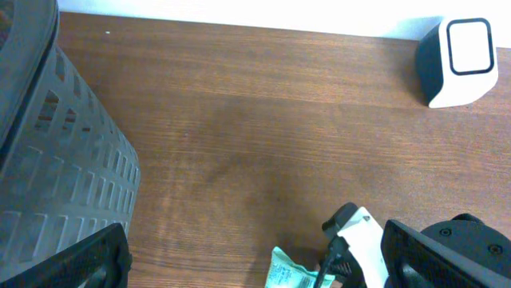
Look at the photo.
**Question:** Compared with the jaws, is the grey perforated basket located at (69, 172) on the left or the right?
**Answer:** left

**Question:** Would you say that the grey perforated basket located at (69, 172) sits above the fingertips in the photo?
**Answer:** yes

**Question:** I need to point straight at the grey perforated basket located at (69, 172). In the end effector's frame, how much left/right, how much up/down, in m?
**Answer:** left by 0.141 and down by 0.032

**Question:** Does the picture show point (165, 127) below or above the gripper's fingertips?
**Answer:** above

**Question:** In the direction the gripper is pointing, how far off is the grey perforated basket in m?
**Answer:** 0.095

